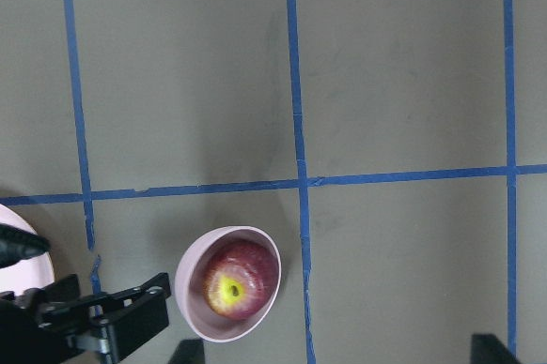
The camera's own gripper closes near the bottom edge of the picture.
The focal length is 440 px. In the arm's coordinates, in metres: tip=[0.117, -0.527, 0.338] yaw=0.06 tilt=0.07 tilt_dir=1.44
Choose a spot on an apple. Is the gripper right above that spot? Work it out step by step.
Apple: at (241, 272)
Spot straight below the gripper: (312, 230)
Offset right in the image ≈ -0.078 m
Offset up in the image ≈ -0.040 m
Image right, in the arm's axes = (cos(yaw), sin(yaw)) = (cos(0.06), sin(0.06)) = (0.998, 0.060)
Image up, in the arm's axes = (-sin(yaw), cos(yaw)) = (-0.060, 0.998)
Move = offset right * image right + offset up * image up = -0.078 * (0.998, 0.060) + (-0.040) * (-0.060, 0.998) = (-0.075, -0.045) m
New position = tip + move = (0.117, -0.527) + (-0.075, -0.045) = (0.042, -0.572) m
Distance to move = sqrt((-0.075)^2 + (-0.045)^2) = 0.087 m
Lined up (within 0.02 m)? 0.087 >= 0.02, so no
